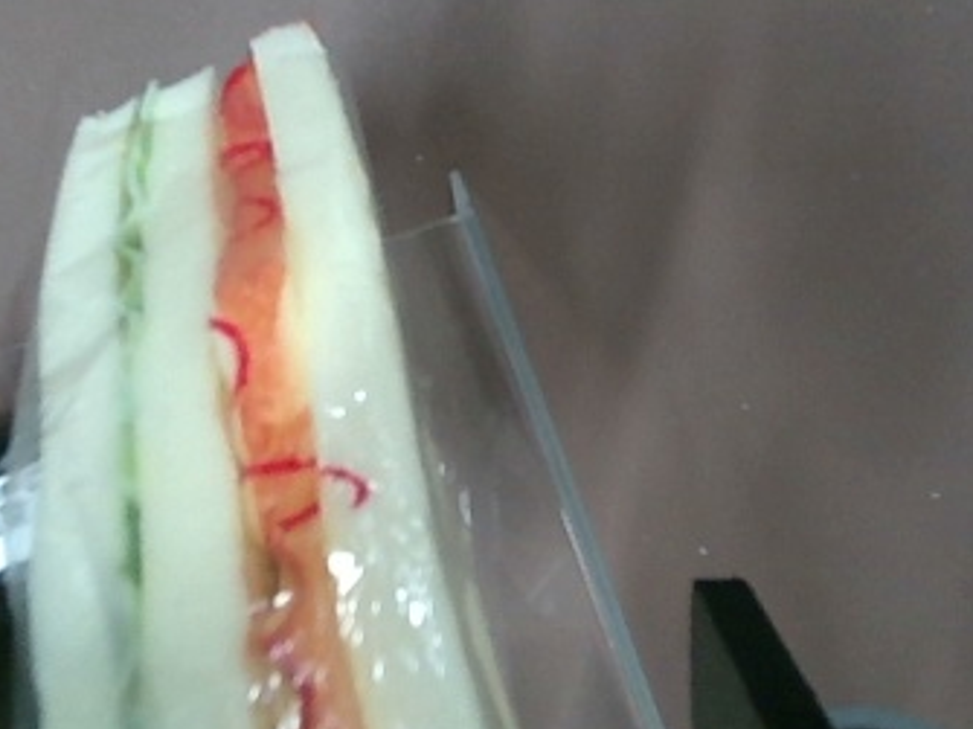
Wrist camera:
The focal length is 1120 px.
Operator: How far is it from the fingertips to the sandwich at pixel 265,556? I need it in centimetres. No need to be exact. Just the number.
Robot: 3
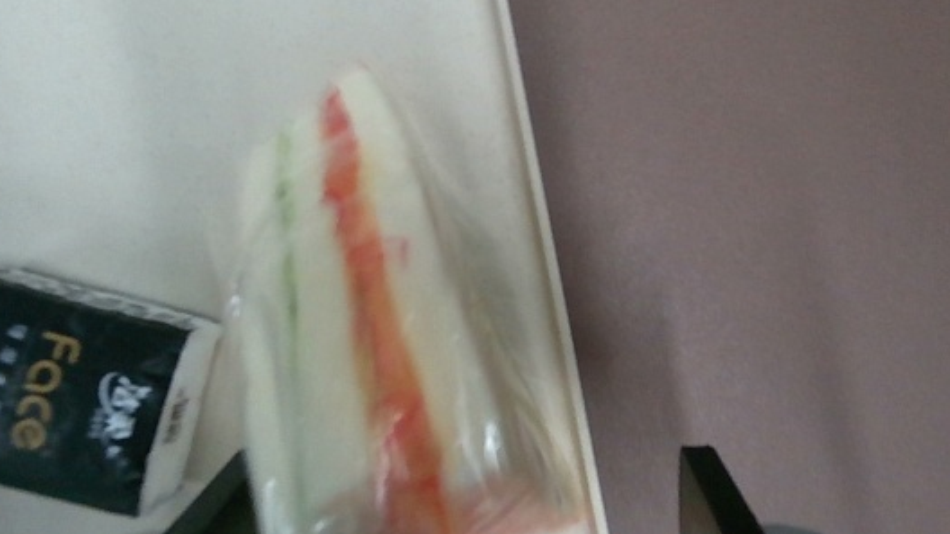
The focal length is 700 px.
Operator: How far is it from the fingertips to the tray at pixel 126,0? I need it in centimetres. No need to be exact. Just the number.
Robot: 18
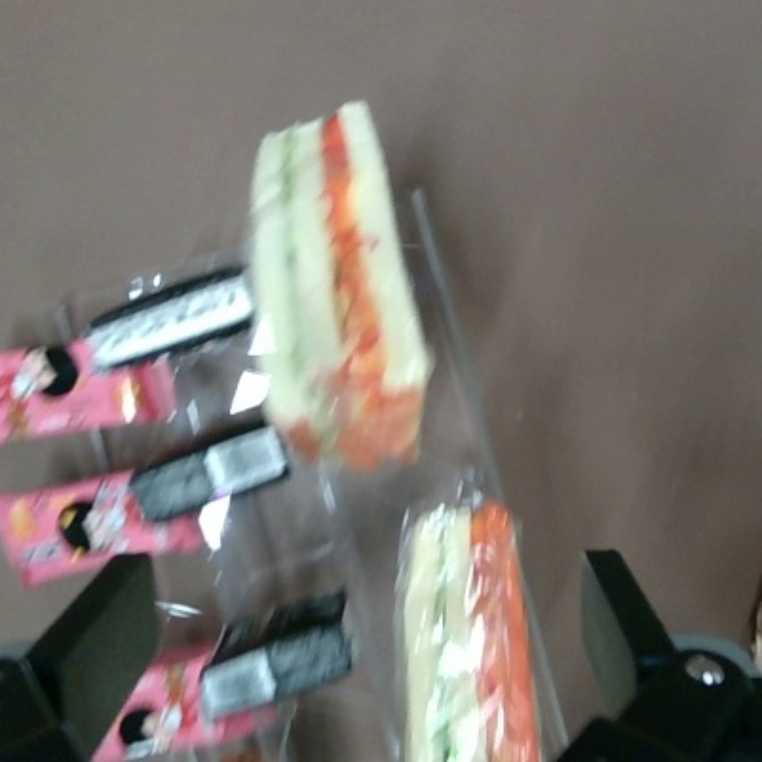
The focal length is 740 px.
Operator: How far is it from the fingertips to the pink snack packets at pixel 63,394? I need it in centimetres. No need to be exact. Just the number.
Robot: 32
